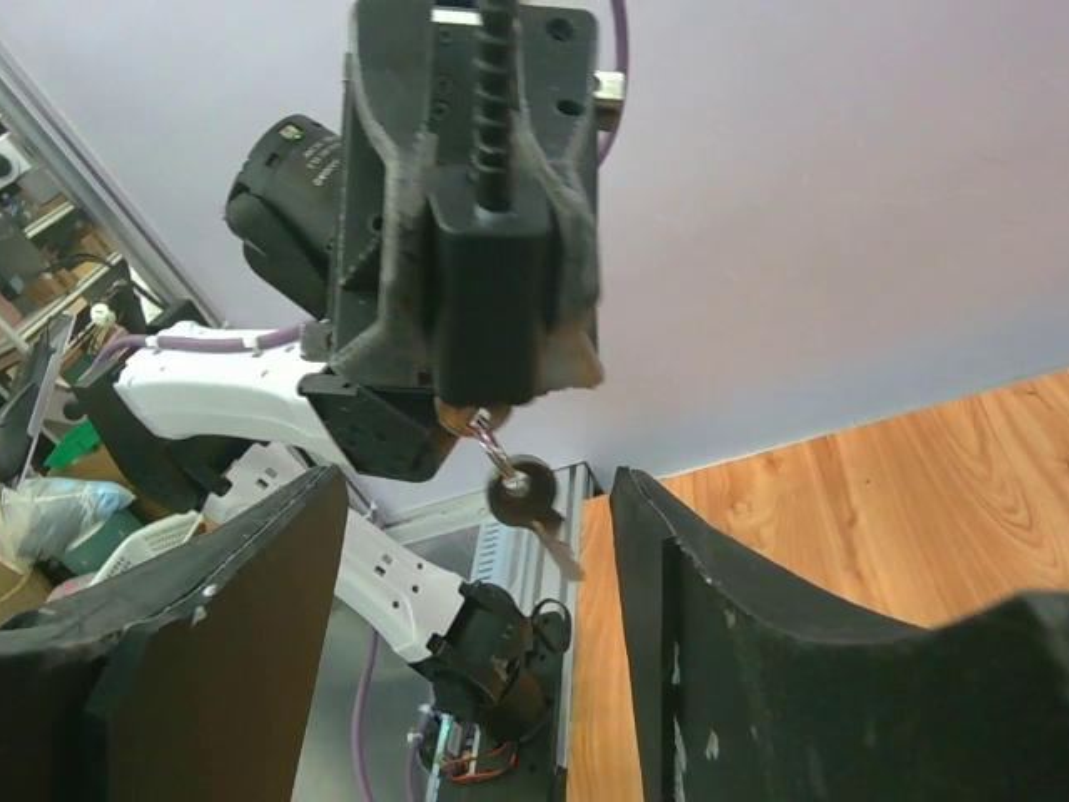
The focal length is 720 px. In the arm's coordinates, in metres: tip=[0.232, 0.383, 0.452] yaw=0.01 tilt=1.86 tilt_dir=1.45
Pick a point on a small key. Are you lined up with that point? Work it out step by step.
Small key: at (533, 485)
Where the gripper would land if lowered straight down: (470, 483)
Gap right in the image ≈ 0.013 m
Gap up in the image ≈ -0.003 m
Image right, in the arm's axes = (cos(yaw), sin(yaw)) = (cos(0.01), sin(0.01)) = (1.000, 0.010)
Image up, in the arm's axes = (-sin(yaw), cos(yaw)) = (-0.010, 1.000)
Move = gap right · image right + gap up · image up = 0.013 · (1.000, 0.010) + (-0.003) · (-0.010, 1.000) = (0.013, -0.003) m
Target = tip + move = (0.232, 0.383) + (0.013, -0.003) = (0.245, 0.380) m
Length of the move = √(0.013² + (-0.003)²) = 0.013 m
Lined up (within 0.02 m)? 0.013 < 0.02, so yes
